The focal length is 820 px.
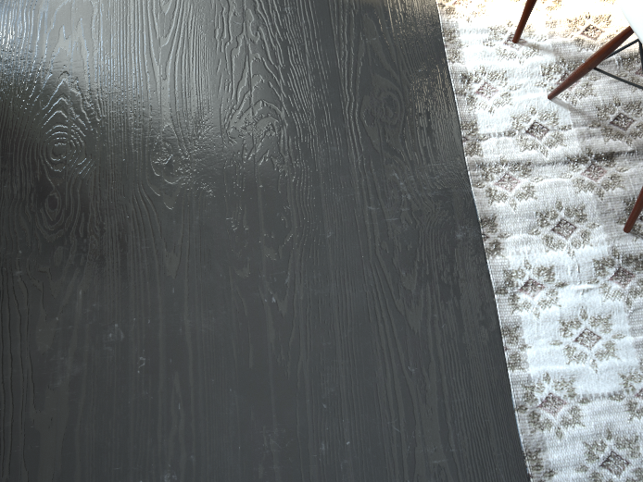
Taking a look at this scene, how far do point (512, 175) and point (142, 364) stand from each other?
3.11ft

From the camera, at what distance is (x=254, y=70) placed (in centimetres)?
211

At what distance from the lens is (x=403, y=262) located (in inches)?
73.0

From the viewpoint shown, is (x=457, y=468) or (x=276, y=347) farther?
(x=276, y=347)

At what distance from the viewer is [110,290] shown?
1875mm

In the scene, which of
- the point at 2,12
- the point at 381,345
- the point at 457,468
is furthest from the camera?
the point at 2,12

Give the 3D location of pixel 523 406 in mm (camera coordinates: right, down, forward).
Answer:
(417, 343, 1687)

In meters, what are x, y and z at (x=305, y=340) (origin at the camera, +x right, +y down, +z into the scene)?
(-0.04, 0.22, 1.79)

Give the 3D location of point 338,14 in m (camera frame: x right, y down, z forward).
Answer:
(0.05, -0.59, 2.17)

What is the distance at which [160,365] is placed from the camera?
179 cm

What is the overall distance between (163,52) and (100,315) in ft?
2.41

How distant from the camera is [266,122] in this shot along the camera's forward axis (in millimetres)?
2043

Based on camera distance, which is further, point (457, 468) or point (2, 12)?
point (2, 12)

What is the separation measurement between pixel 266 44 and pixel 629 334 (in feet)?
3.74

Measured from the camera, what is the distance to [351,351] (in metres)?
1.77

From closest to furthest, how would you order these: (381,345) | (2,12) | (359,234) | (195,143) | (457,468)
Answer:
(457,468)
(381,345)
(359,234)
(195,143)
(2,12)

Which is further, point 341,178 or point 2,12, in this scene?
point 2,12

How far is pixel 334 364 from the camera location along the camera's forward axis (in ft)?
5.78

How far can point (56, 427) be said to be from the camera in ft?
5.73

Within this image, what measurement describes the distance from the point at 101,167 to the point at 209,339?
54 cm

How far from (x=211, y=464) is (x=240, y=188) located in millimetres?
653

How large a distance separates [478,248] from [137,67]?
99cm

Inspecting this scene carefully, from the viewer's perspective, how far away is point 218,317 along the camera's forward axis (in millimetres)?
1829
